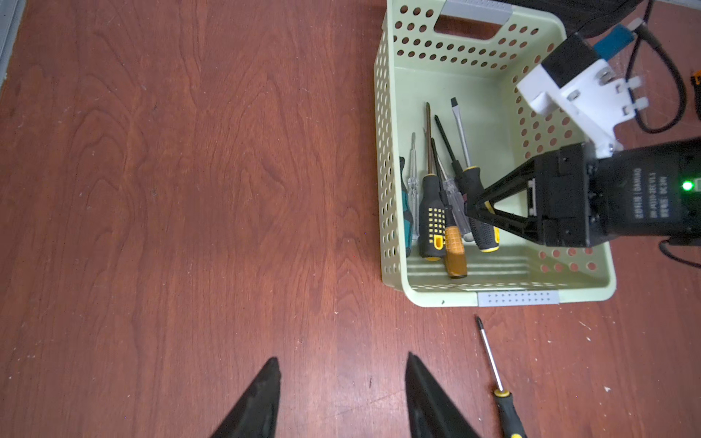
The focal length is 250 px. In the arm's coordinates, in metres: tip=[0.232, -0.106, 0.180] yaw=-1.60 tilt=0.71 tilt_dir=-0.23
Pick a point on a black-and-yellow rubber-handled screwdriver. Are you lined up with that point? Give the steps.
Black-and-yellow rubber-handled screwdriver: pixel (509, 422)
Where the gripper would land, going straight down: (320, 311)
Gap right in the picture ≈ 0.195 m
Gap up in the picture ≈ -0.104 m
Picture right, in the arm's axes = (cos(yaw), sin(yaw)) = (cos(-1.60), sin(-1.60)) = (-0.029, -1.000)
Picture up, in the arm's axes = (-sin(yaw), cos(yaw)) = (1.000, -0.029)
Move = gap right × picture right + gap up × picture up = 0.195 × (-0.029, -1.000) + (-0.104) × (1.000, -0.029) = (-0.110, -0.192) m
New position = tip + move = (0.232, -0.106) + (-0.110, -0.192) = (0.122, -0.298) m
Distance to move = √((-0.110)² + (-0.192)²) = 0.221 m
Lined up (within 0.02 m)? 0.221 ≥ 0.02, so no
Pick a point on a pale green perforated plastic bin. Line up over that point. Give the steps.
Pale green perforated plastic bin: pixel (429, 66)
Where the gripper would land, going straight down: (320, 311)
Gap right in the picture ≈ 0.139 m
Gap up in the picture ≈ 0.293 m
Picture right, in the arm's axes = (cos(yaw), sin(yaw)) = (cos(-1.60), sin(-1.60)) = (-0.029, -1.000)
Picture up, in the arm's axes = (-sin(yaw), cos(yaw)) = (1.000, -0.029)
Move = gap right × picture right + gap up × picture up = 0.139 × (-0.029, -1.000) + 0.293 × (1.000, -0.029) = (0.289, -0.147) m
New position = tip + move = (0.232, -0.106) + (0.289, -0.147) = (0.521, -0.253) m
Distance to move = √(0.289² + (-0.147)²) = 0.324 m
Already lined up (within 0.02 m)? 0.324 ≥ 0.02, so no
